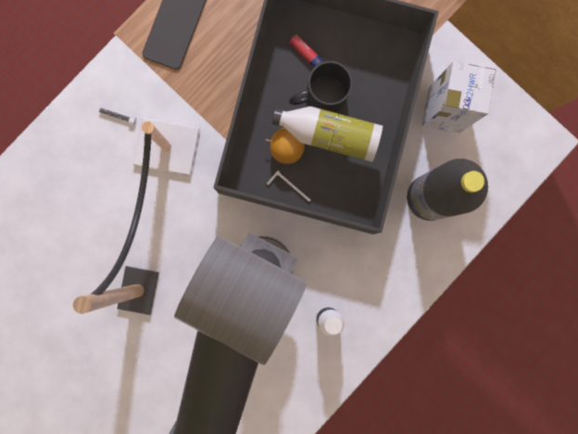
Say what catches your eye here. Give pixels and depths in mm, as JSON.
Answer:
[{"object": "bottle", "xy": [331, 131], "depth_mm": 1305}, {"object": "box", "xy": [458, 97], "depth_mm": 1231}, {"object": "bolt", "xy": [119, 116], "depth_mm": 1402}]

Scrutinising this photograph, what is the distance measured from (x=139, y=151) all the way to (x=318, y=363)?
51.5 cm

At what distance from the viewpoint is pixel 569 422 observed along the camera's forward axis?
7.409 ft

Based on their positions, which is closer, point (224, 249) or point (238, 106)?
point (224, 249)

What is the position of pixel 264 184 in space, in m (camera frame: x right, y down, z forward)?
(-0.046, -0.062, 1.410)

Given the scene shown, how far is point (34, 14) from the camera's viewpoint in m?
2.29

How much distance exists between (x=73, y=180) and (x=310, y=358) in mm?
553

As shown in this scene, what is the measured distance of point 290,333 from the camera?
140.0 cm

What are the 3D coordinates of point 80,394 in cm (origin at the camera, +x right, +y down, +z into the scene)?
(-38.5, 32.7, 138.6)

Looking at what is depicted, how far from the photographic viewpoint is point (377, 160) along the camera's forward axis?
1417 mm

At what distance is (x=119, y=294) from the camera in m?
1.16

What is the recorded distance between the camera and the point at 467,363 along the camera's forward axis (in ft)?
7.42

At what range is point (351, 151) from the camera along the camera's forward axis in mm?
1318

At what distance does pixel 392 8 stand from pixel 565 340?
53.30 inches

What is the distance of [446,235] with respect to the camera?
4.645 ft

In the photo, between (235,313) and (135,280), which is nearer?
(235,313)

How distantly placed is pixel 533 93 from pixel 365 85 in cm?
82.5
